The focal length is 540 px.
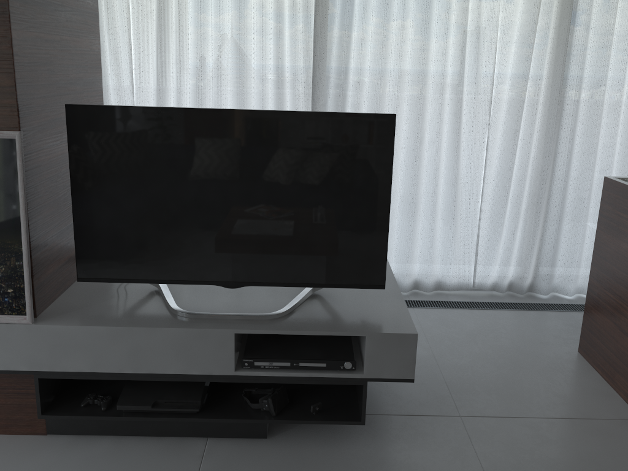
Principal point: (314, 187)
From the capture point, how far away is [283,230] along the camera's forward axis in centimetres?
212

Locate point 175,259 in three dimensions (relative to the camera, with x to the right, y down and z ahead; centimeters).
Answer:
(-55, 28, 214)

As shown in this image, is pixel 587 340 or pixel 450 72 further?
pixel 450 72

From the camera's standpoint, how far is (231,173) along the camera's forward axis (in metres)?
2.07

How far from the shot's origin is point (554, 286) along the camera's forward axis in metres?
3.65

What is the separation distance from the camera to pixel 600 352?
2.70 m

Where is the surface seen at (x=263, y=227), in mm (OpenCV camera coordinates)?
(-198, 157, 2118)

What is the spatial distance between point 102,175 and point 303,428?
51.1 inches

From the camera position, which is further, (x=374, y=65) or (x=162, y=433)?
(x=374, y=65)

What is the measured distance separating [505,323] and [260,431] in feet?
5.66

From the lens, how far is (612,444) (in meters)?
2.19

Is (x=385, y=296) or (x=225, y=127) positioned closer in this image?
(x=225, y=127)

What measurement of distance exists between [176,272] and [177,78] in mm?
1553

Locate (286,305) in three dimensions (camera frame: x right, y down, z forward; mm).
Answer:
(-113, 481, 2199)

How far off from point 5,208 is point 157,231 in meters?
0.53

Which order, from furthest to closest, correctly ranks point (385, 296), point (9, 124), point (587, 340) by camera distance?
point (587, 340)
point (385, 296)
point (9, 124)

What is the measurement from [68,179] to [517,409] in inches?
86.1

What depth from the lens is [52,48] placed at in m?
2.10

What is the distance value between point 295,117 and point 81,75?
3.40 ft

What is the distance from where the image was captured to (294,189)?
2.09 meters

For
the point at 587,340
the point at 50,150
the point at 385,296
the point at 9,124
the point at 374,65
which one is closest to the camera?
the point at 9,124

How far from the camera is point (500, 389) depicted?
8.36 ft

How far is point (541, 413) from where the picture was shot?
93.7 inches
